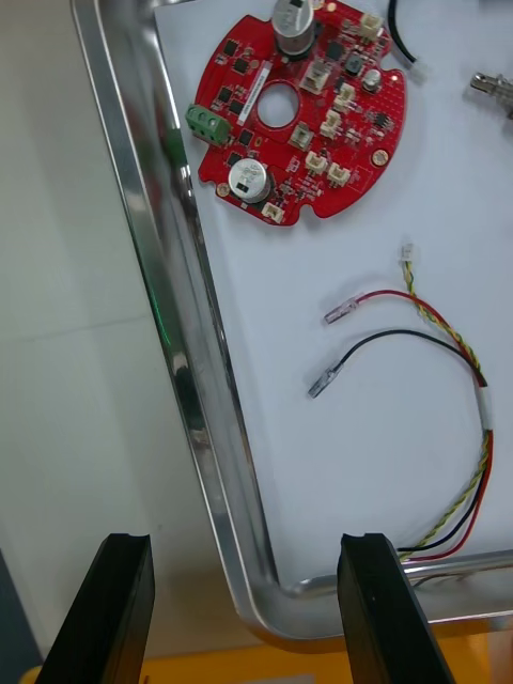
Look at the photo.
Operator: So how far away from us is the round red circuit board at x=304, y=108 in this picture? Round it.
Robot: 18 cm
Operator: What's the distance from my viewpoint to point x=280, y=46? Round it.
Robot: 17 cm
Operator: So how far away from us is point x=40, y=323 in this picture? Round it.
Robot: 22 cm
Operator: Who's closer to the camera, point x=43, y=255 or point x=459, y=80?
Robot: point x=459, y=80
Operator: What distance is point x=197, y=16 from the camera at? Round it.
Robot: 18 cm
